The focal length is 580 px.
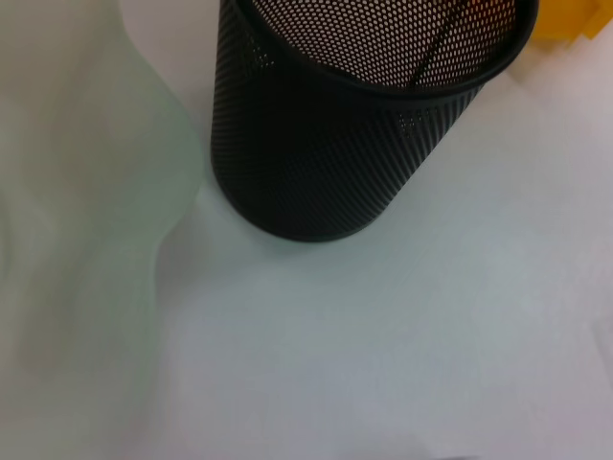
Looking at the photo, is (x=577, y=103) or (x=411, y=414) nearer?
(x=411, y=414)

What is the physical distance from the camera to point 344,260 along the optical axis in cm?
23.2

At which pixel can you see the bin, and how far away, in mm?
(570,18), 245 mm

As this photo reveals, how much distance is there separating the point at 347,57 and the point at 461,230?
8.6 centimetres

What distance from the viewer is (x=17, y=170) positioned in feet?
0.713

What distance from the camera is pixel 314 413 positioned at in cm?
20.9

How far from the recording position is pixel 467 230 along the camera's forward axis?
0.809 ft

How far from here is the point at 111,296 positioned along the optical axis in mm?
207

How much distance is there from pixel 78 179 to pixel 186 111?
0.054 metres

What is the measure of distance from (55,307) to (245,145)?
87mm

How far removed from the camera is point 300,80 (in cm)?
14.4

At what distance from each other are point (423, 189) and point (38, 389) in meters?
0.166

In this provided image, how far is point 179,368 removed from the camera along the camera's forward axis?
207mm

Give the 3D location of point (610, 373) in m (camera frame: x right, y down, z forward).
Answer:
(0.123, 0.056, 0.233)

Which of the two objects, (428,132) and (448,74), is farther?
(448,74)

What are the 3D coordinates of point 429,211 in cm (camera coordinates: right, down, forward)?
(5.5, -0.9, 24.7)

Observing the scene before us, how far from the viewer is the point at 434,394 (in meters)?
0.218

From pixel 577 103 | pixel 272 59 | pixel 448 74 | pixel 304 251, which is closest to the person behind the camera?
pixel 272 59
